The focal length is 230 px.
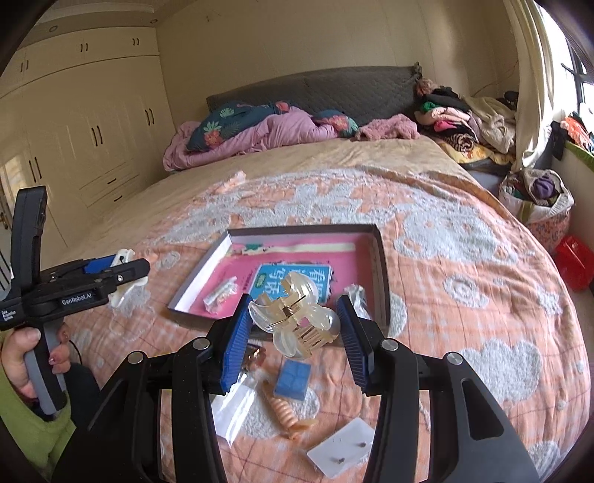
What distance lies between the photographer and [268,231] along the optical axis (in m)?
0.453

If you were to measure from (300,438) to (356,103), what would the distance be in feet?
6.913

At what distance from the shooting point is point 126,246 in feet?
1.994

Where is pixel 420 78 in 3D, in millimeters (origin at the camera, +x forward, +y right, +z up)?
(1354, 1079, 1421)

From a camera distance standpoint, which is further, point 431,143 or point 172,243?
point 431,143

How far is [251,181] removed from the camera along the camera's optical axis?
870 mm

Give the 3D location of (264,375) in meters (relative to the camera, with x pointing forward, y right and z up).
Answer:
(0.238, -0.036, -0.155)

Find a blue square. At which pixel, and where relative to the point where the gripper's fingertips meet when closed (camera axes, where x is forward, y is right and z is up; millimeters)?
[292, 380], offset (74, -4, -102)

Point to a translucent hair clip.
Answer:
(295, 320)

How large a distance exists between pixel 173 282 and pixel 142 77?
296.2 centimetres

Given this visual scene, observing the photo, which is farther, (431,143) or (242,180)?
(431,143)

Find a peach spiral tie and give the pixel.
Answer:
(284,412)

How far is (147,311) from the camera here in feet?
1.111

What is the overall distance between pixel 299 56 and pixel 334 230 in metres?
2.202

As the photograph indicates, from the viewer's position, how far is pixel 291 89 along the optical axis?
1.749 metres

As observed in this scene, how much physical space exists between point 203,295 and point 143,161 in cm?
256.6

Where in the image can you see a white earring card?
[342,450]

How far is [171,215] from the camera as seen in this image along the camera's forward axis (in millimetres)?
720

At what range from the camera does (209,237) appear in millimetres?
523

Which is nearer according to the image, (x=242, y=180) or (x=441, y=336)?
(x=441, y=336)

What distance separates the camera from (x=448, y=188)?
1.792 feet
